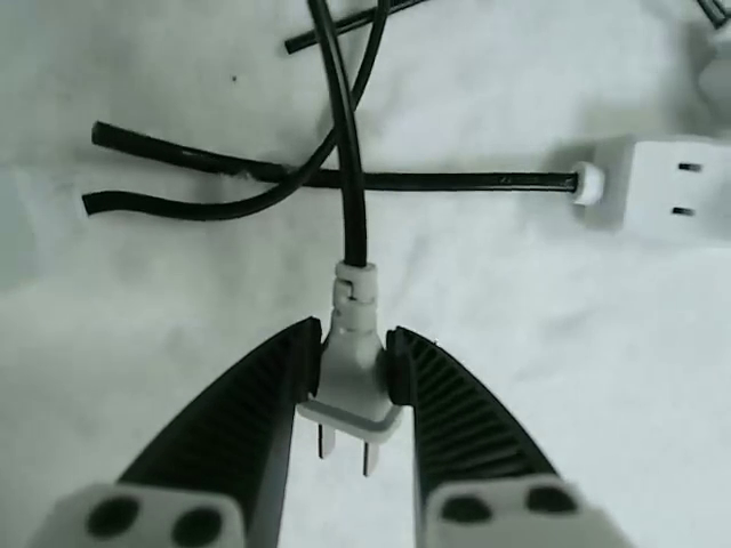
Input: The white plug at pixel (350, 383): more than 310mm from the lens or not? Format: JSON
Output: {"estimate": false}
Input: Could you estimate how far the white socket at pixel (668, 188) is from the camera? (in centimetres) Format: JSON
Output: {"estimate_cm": 14.0}
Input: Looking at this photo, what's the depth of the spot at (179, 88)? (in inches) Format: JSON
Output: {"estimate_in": 5.5}
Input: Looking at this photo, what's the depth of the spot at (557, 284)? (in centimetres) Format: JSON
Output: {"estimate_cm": 16.1}
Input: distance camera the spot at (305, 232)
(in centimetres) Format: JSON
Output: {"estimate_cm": 15.0}
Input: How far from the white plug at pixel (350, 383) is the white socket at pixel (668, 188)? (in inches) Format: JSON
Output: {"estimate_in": 3.9}
